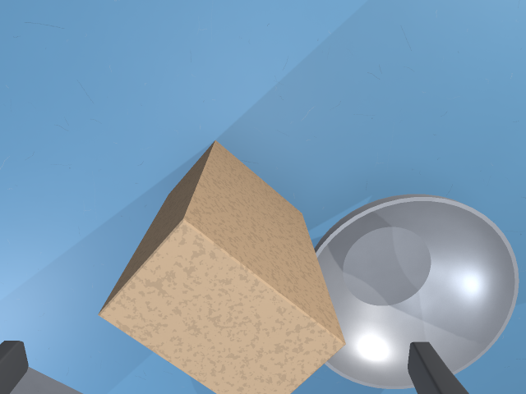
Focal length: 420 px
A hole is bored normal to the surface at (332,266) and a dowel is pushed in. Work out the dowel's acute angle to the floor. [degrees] 55
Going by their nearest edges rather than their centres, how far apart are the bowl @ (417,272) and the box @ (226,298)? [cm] 0.7
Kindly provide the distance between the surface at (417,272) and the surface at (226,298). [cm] 24.4
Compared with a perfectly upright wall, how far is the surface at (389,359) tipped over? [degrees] 34
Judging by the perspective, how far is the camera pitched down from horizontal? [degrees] 71
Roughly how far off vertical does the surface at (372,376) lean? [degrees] 11
